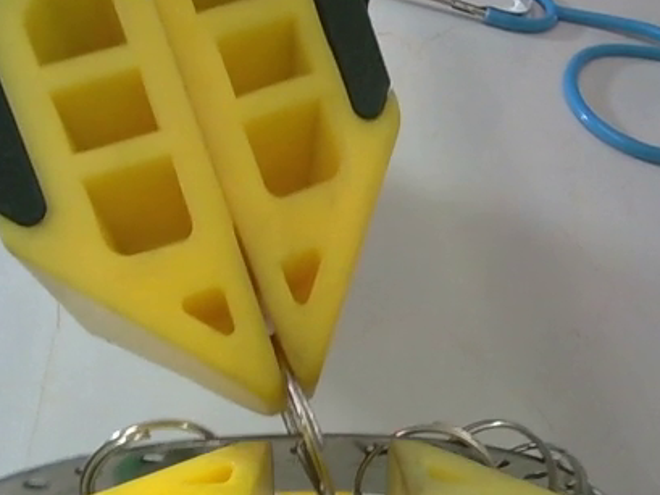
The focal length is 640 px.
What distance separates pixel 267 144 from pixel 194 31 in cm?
1.6

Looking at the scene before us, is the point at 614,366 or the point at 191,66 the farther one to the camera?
the point at 614,366

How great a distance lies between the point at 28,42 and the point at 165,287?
3.3 cm

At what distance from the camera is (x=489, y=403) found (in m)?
0.258

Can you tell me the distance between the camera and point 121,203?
0.078 metres

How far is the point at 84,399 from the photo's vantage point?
0.773 ft

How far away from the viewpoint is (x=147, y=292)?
2.88 inches

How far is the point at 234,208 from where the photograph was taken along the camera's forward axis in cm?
7.7

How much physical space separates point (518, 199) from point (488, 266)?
0.053m

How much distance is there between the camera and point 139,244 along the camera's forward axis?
0.085 m

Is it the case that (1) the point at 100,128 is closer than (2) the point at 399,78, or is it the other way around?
(1) the point at 100,128

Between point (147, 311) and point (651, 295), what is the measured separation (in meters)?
0.293

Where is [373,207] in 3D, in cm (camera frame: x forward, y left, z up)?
(8.2, -0.6, 0.5)

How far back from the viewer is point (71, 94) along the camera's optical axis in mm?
74

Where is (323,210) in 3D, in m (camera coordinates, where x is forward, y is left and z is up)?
(0.079, 0.001, 0.005)

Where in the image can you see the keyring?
(96,468)

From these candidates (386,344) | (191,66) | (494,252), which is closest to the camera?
(191,66)

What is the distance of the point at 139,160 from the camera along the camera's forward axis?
7.4 centimetres
